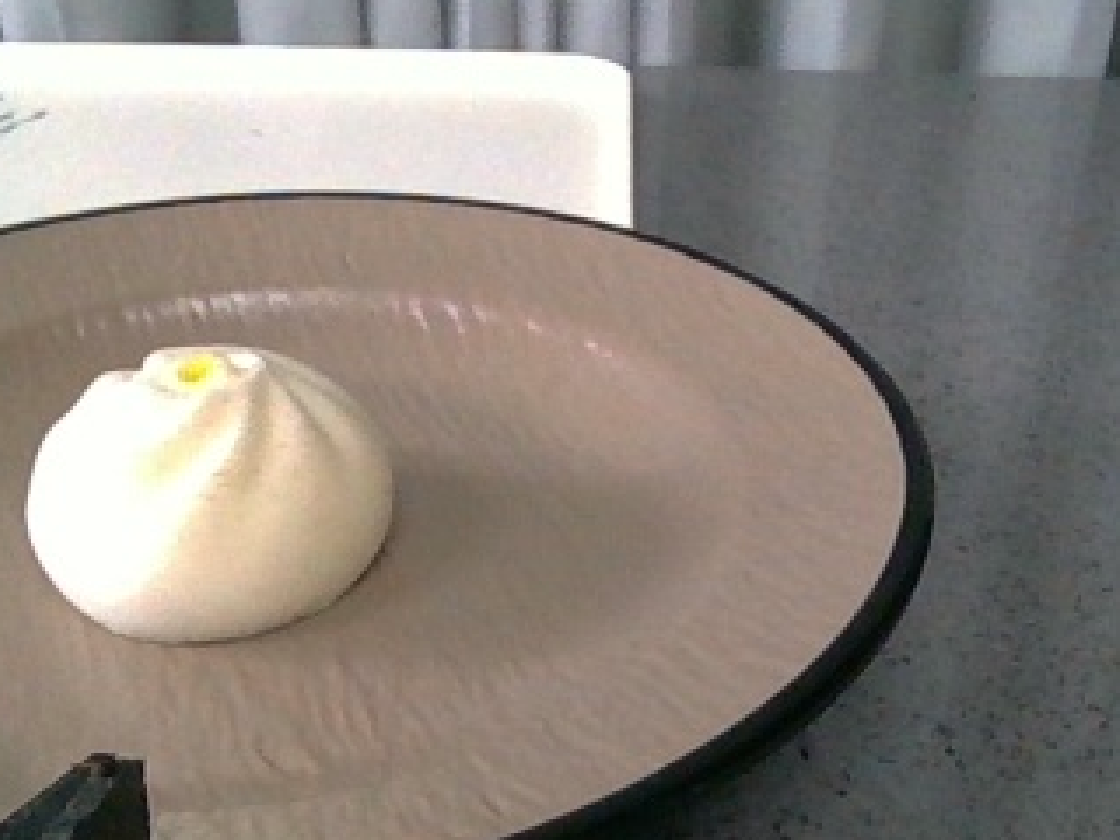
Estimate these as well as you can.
1. What width must the gripper clear to close on the bun? I need it in m. Return JSON.
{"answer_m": 0.059}
2. Which of these two is further from the camera: the bun, the tray? Return JSON.
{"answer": "tray"}
3. Give me the range from the camera to the plate. I need it in m. Return JSON.
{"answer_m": 0.272}
